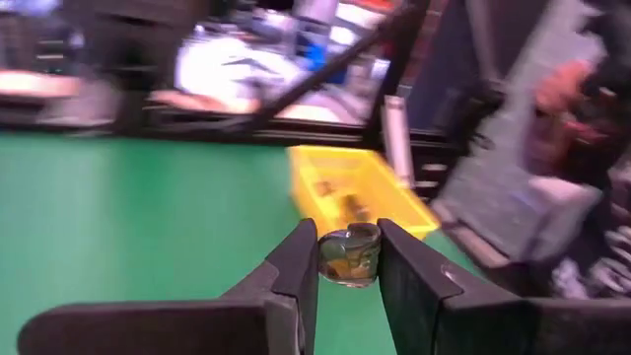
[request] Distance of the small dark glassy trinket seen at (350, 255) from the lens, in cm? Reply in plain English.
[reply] Relative to the camera, the small dark glassy trinket seen at (350, 255) sits at a depth of 9.2 centimeters.
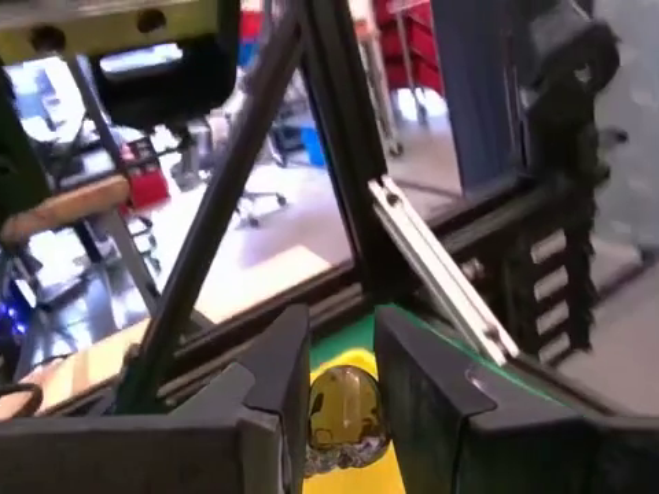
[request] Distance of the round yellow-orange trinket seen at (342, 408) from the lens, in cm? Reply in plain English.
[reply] Relative to the camera, the round yellow-orange trinket seen at (342, 408) sits at a depth of 8.6 centimeters.
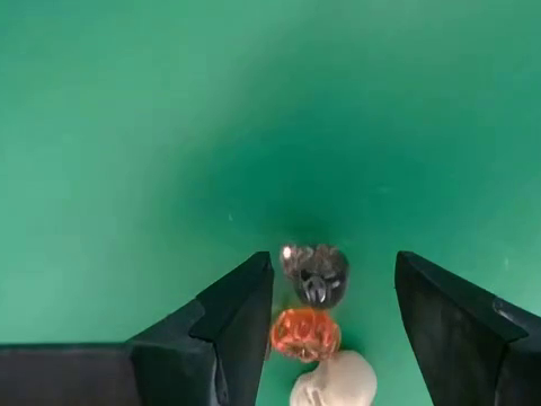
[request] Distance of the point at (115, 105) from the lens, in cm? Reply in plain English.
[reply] Relative to the camera, the point at (115, 105) sits at a depth of 11.1 centimeters.
